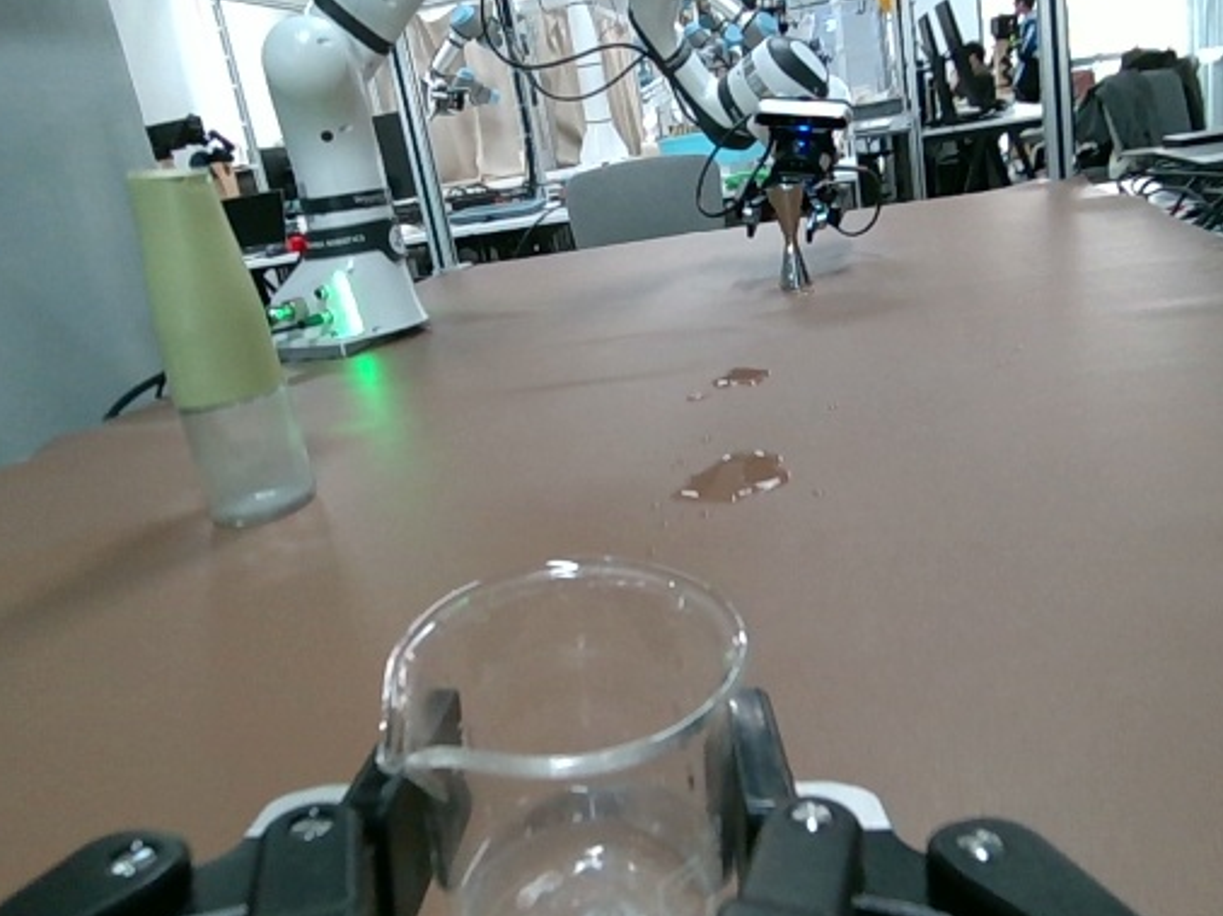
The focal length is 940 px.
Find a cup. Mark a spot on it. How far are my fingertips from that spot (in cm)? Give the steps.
Where the fingertips would meet: at (590, 731), depth ≈ 16.4 cm
Cup: at (593, 670), depth ≈ 16.1 cm
Ahead = object depth - fingertip depth = 16.1 - 16.4 = -0.3 cm
Right of the fingertips ≈ 0.1 cm
Down from the fingertips ≈ -1.2 cm
Straight-line distance = √(ahead² + right² + down²) = √((-0.3)² + 0.1² + (-1.2)²) = 1.2 cm
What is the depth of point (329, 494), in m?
0.666
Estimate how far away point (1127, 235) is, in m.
1.075
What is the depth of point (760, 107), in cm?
108.6
